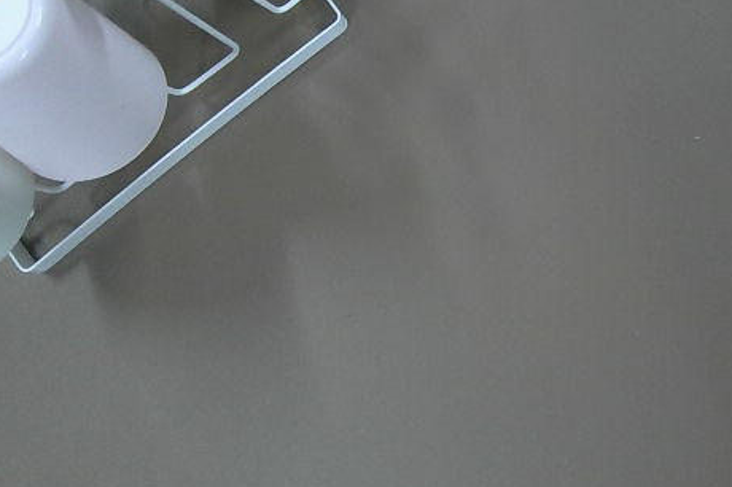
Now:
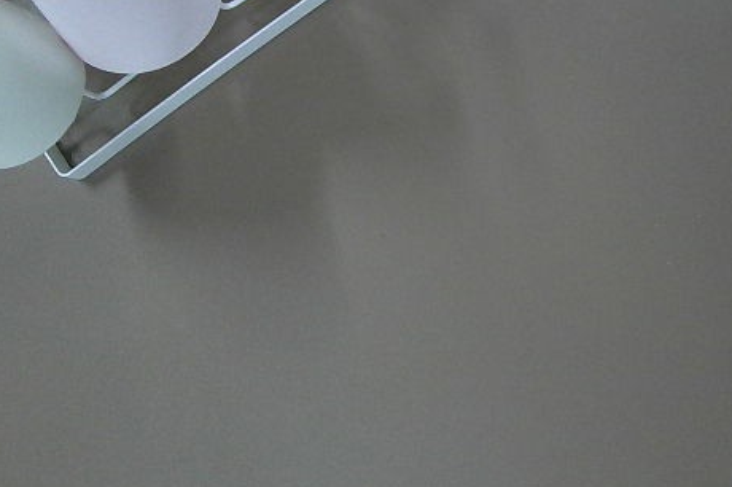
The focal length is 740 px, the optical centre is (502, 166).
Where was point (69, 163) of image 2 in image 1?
[32, 256]
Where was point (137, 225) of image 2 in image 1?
[103, 315]
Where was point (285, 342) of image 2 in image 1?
[255, 429]
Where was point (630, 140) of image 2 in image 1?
[592, 209]
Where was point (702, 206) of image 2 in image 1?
[666, 272]
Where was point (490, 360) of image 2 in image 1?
[461, 439]
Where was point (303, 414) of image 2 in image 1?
out of view
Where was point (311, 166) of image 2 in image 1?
[273, 248]
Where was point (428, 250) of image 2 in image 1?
[394, 329]
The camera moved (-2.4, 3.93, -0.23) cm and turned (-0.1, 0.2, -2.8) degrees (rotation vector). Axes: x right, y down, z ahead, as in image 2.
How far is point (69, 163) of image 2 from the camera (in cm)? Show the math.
Match in image 1: (32, 256)
Lens distortion: small
With the camera's turn undone = (32, 256) rotated by (0.1, -0.2, 2.8) degrees = (25, 232)
Disparity in y = 232 - 163 = 69 px
Pixels from centre = 232 - 166 = 66 px
Depth = (focal length × move down - pixels from centre × move ahead) / disparity = (740 × 3.93 - 66 × (-0.23)) / 69 = (2908.2 - (-15.18)) / 69 = 2923.38 / 69 = 42.4 cm
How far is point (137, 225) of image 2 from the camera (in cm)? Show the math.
Match in image 1: (103, 315)
Lens distortion: small
With the camera's turn undone = (103, 315) rotated by (0.1, -0.2, 2.8) degrees = (93, 294)
Disparity in y = 294 - 225 = 69 px
Pixels from centre = 294 - 166 = 128 px
Depth = (focal length × move down - pixels from centre × move ahead) / disparity = (740 × 3.93 - 128 × (-0.23)) / 69 = (2908.2 - (-29.44)) / 69 = 2937.64 / 69 = 42.6 cm
